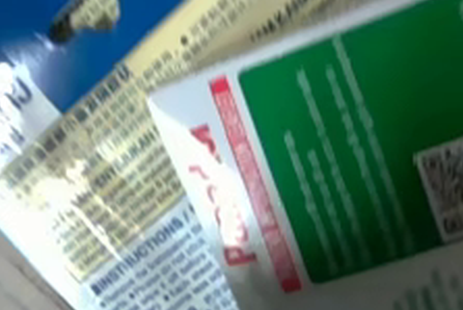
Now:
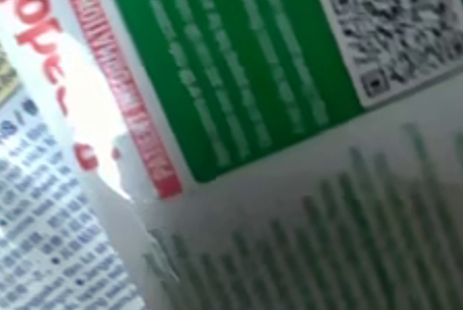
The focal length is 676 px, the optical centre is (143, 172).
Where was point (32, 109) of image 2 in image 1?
[194, 212]
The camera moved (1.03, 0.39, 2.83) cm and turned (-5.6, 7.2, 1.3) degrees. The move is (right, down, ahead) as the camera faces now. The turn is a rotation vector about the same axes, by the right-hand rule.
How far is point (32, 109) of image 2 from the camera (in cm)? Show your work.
In image 1: (194, 212)
Lens distortion: small
Without the rotation = (194, 212) rotated by (5.6, -7.2, -1.3) degrees = (109, 146)
Shift in x = 109 - 32 = 77 px
Pixels from centre = 109 - 143 = -34 px
Depth = (focal length × move right - pixels from centre × move ahead) / shift = (676 × 1.03 - (-34) × 2.83) / 77 = (696.28 - (-96.22)) / 77 = 792.5 / 77 = 10.3 cm
